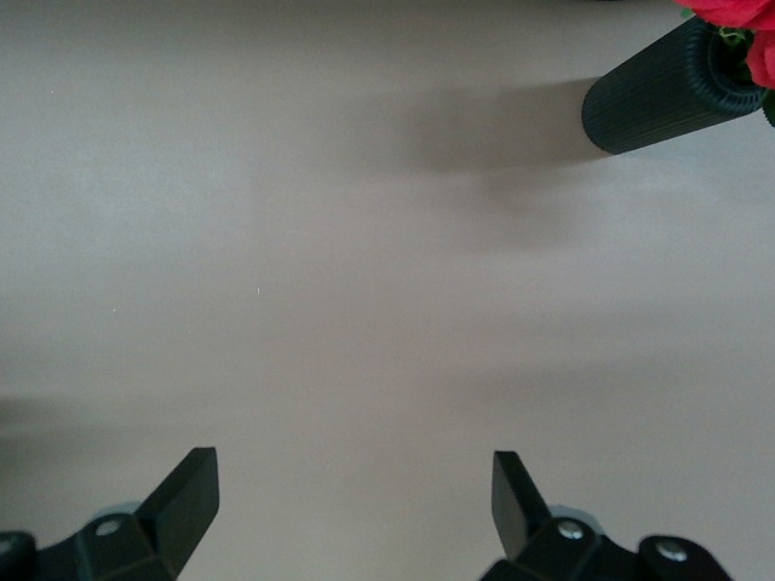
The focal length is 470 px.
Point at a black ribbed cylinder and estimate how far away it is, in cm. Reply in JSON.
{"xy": [671, 91], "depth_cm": 41.6}
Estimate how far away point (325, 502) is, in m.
0.604
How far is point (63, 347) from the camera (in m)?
0.560
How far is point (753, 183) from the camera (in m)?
0.593
